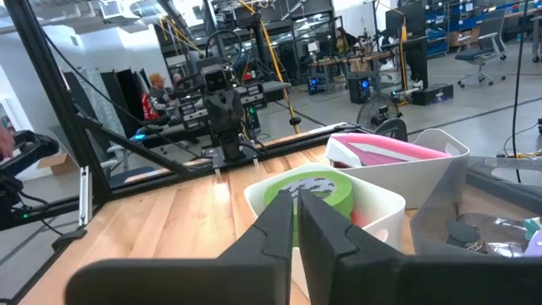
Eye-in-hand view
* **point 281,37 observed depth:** 4.57 m
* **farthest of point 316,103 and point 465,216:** point 316,103
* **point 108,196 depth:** 0.73 m
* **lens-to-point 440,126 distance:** 3.14 m
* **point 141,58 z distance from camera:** 4.16 m
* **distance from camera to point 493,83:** 4.38 m
